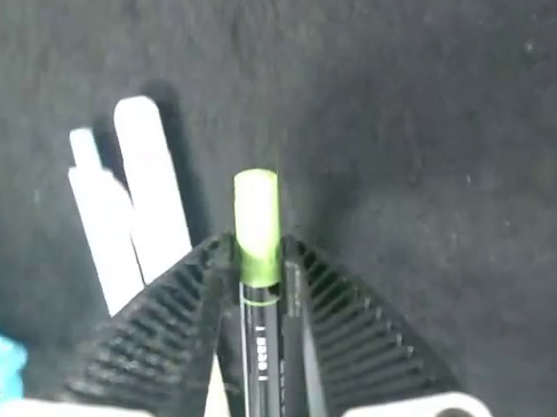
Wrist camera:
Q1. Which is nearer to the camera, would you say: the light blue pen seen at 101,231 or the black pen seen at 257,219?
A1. the black pen

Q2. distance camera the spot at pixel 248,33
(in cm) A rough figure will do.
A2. 14 centimeters

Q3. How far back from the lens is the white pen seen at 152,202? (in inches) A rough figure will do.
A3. 6 inches

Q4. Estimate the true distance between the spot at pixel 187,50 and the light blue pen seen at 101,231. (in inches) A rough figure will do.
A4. 2 inches

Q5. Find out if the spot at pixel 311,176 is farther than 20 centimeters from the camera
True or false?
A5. false

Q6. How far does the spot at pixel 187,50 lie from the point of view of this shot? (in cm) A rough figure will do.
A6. 14 centimeters

